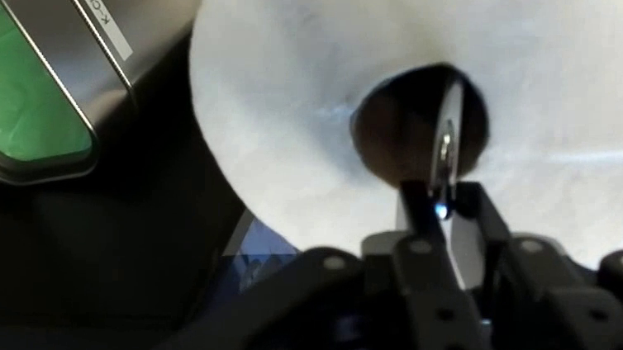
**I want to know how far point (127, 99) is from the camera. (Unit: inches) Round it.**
About 16 inches from the camera.

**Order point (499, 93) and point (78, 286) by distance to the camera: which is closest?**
Going with point (499, 93).

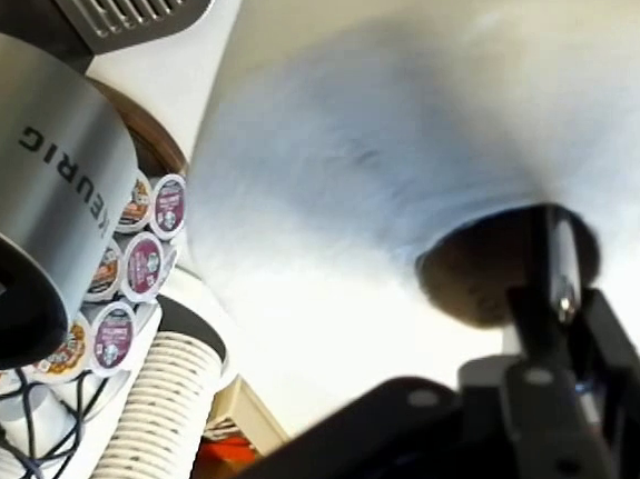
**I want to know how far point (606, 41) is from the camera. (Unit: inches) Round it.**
About 5 inches from the camera.

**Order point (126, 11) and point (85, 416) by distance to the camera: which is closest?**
Going with point (126, 11).

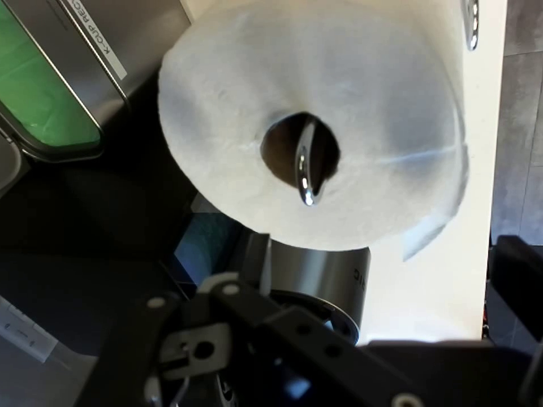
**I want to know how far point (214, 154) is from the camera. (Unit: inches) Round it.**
About 8 inches from the camera.

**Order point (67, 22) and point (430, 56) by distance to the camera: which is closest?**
Going with point (430, 56).

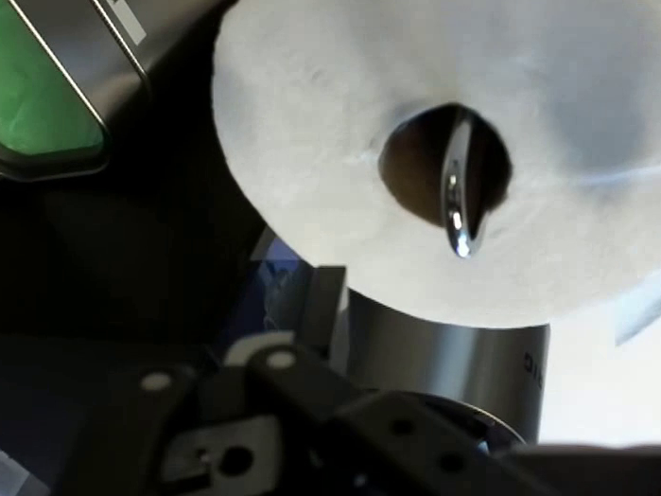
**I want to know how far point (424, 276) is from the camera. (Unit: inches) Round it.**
About 9 inches from the camera.

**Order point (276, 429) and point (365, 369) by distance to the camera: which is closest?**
Going with point (276, 429).

